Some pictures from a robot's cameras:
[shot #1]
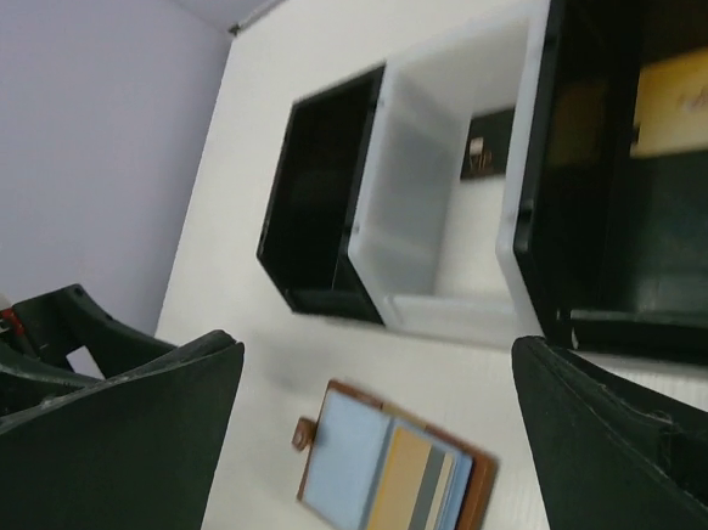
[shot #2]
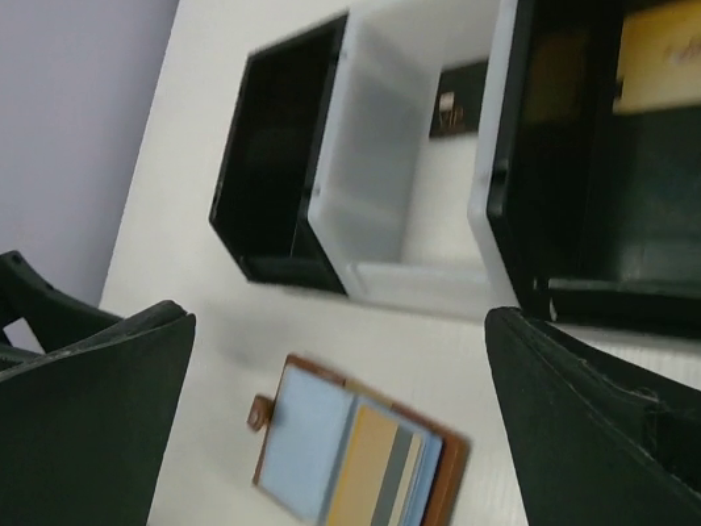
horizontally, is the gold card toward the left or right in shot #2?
Right
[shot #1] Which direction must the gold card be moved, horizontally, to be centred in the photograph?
Left
